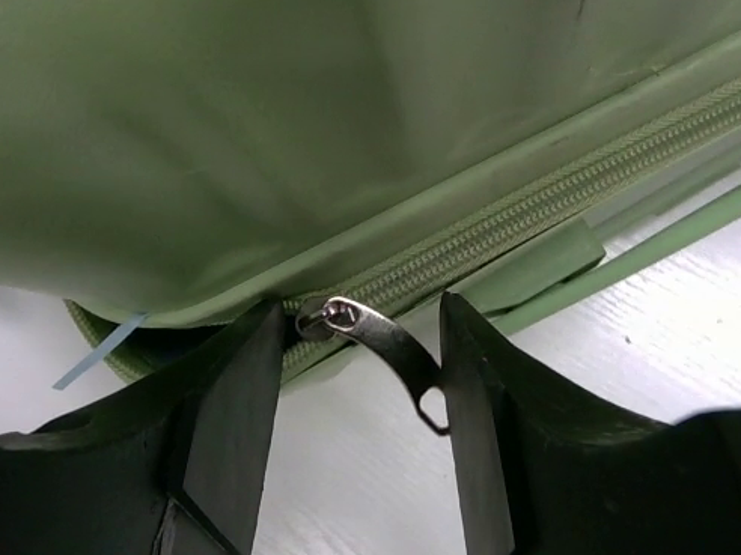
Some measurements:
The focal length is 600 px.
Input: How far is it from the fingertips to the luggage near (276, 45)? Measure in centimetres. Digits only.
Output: 7.5
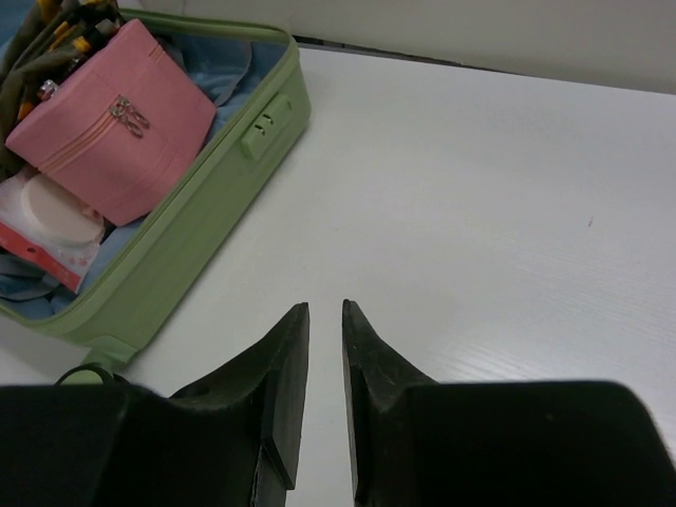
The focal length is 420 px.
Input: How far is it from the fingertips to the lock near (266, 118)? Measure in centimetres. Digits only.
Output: 35.5
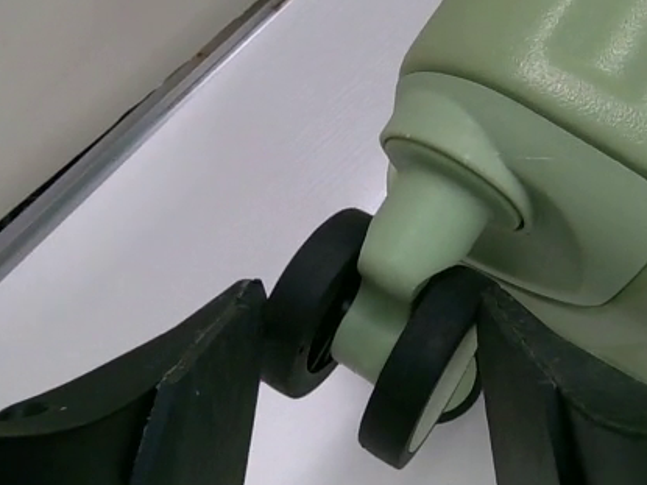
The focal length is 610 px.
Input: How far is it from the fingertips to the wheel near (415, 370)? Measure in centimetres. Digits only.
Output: 2.2
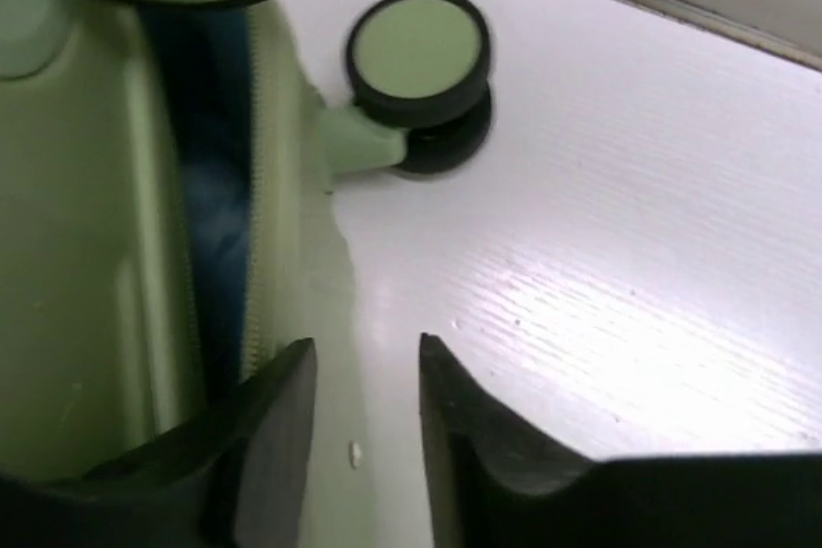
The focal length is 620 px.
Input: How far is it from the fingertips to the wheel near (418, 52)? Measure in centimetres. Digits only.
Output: 13.2
